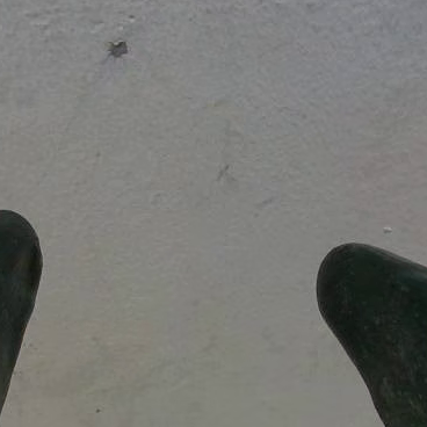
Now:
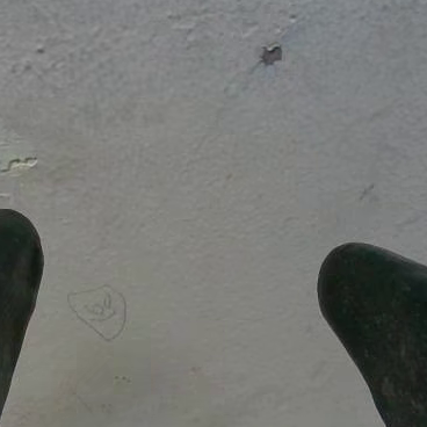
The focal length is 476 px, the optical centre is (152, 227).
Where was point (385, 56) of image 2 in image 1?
[216, 52]
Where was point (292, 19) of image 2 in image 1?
[131, 19]
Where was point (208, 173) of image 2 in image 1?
[80, 151]
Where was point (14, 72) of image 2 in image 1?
out of view
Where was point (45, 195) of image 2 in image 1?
out of view
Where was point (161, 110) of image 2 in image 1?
[31, 94]
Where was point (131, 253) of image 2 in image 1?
hidden
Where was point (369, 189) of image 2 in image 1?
[225, 170]
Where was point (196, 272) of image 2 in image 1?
[83, 243]
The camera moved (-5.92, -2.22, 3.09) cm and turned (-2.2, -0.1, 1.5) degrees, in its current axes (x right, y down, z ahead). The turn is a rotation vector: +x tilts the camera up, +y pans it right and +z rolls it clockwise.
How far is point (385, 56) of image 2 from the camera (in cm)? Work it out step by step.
In image 1: (216, 52)
Lens distortion: small
Without the rotation = (216, 52) rotated by (2.2, 0.1, -1.5) degrees = (213, 29)
Disparity in x = 213 − 385 = -172 px
Pixels from centre = 213 − 152 = 61 px
Depth = (focal length × move right − pixels from centre × move ahead) / disparity = (476 × (-5.92) − 61 × 3.09) / (-172) = (-2817.92 − 188.49) / (-172) = -3006.41 / (-172) = 17.5 cm
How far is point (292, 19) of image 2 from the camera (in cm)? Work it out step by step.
In image 1: (131, 19)
Lens distortion: small
Without the rotation = (131, 19) rotated by (2.2, 0.1, -1.5) degrees = (126, -3)
Disparity in x = 126 − 292 = -166 px
Pixels from centre = 126 − 152 = -26 px
Depth = (focal length × move right − pixels from centre × move ahead) / disparity = (476 × (-5.92) − (-26) × 3.09) / (-166) = (-2817.92 − (-80.34)) / (-166) = -2737.58 / (-166) = 16.5 cm
